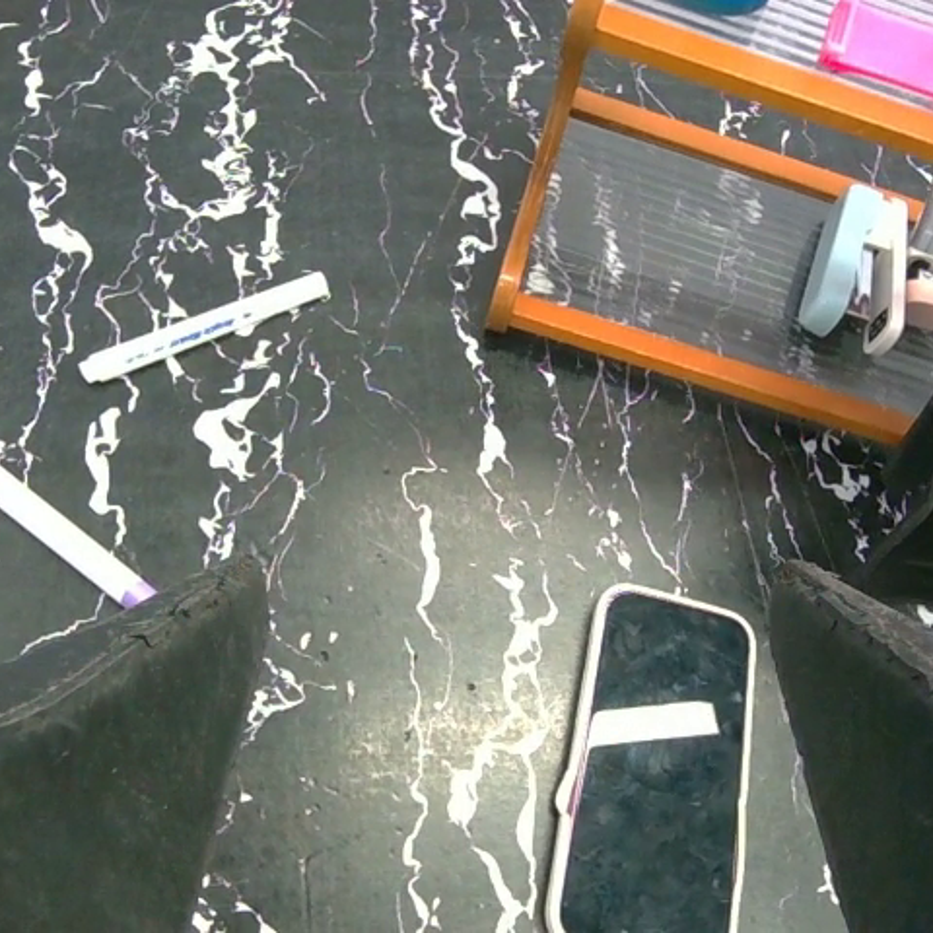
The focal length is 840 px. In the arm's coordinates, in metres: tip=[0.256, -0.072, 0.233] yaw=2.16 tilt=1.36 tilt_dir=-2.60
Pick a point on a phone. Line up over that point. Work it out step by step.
Phone: pixel (650, 795)
Where the gripper would land: (408, 763)
Gap right in the picture ≈ 0.099 m
Gap up in the picture ≈ -0.011 m
Picture right, in the arm's axes = (cos(yaw), sin(yaw)) = (cos(2.16), sin(2.16)) = (-0.556, 0.831)
Picture up, in the arm's axes = (-sin(yaw), cos(yaw)) = (-0.831, -0.556)
Move = gap right × picture right + gap up × picture up = 0.099 × (-0.556, 0.831) + (-0.011) × (-0.831, -0.556) = (-0.046, 0.088) m
Goal = tip + move = (0.256, -0.072) + (-0.046, 0.088) = (0.210, 0.016) m
Distance to move = √((-0.046)² + 0.088²) = 0.099 m
Lined up already (within 0.02 m)? 0.099 ≥ 0.02, so no
